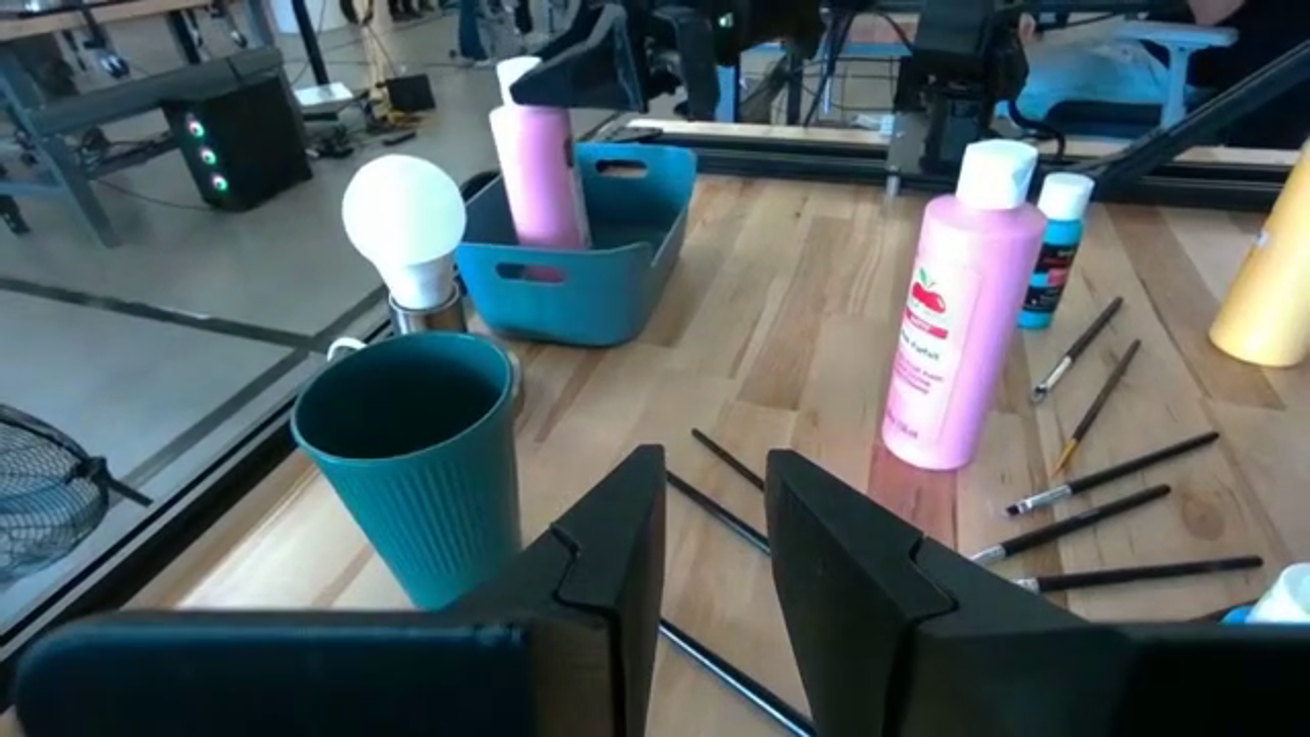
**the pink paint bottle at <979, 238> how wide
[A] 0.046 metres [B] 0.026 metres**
A

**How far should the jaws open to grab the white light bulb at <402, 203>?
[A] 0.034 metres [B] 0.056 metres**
B

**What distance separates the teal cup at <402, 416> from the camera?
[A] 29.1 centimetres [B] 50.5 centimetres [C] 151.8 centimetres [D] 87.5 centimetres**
A

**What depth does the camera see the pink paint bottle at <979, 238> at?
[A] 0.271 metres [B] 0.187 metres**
A

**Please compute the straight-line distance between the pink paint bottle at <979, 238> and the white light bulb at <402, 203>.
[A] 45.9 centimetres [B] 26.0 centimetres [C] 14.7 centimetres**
B

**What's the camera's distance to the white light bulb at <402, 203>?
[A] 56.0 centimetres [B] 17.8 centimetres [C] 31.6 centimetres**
C

